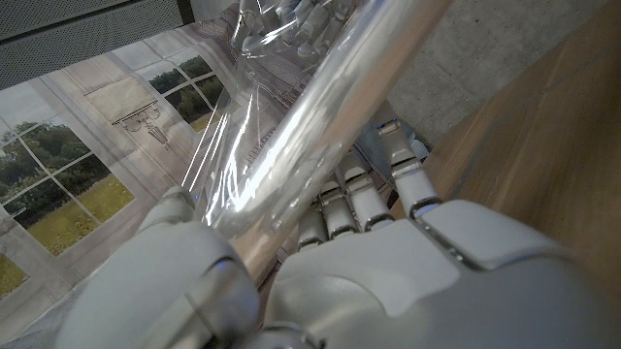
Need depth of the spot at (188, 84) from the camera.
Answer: Around 0.602 m
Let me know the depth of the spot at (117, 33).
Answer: Around 1.146 m
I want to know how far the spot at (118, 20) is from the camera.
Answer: Around 1.120 m
